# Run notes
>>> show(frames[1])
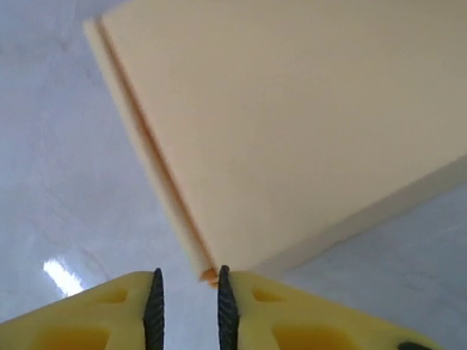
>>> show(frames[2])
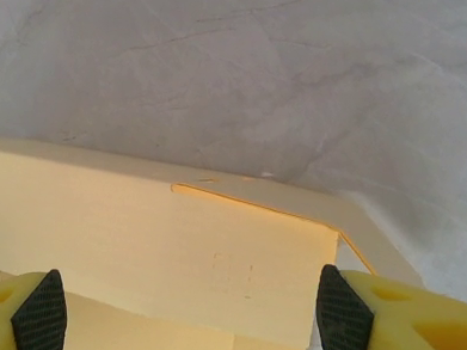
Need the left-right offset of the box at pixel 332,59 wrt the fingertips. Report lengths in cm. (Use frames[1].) Right: 4.3 cm
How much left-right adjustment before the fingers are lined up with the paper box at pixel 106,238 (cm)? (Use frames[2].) Left: 2.6 cm
